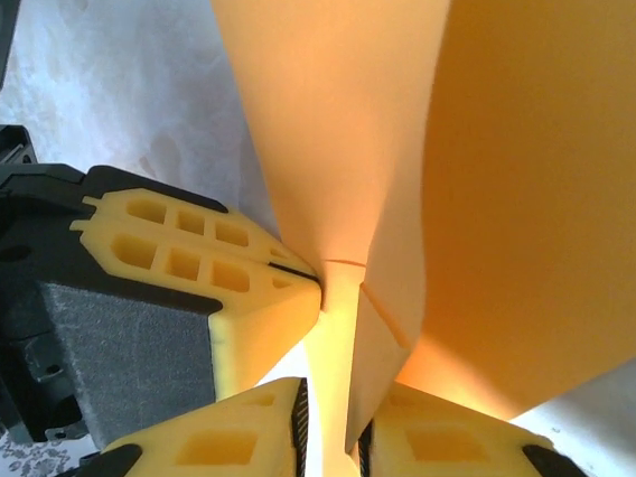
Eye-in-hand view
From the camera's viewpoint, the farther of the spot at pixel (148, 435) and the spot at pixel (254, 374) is the spot at pixel (254, 374).
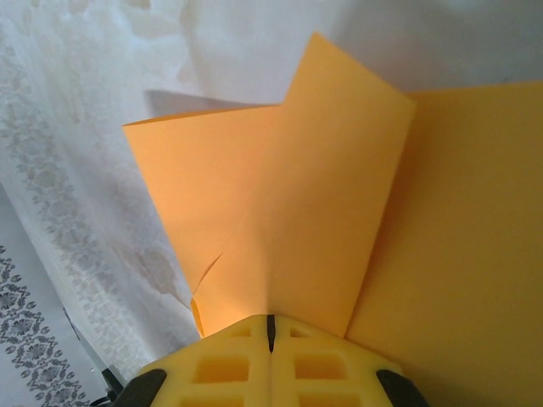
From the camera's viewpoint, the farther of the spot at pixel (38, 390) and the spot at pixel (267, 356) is the spot at pixel (38, 390).
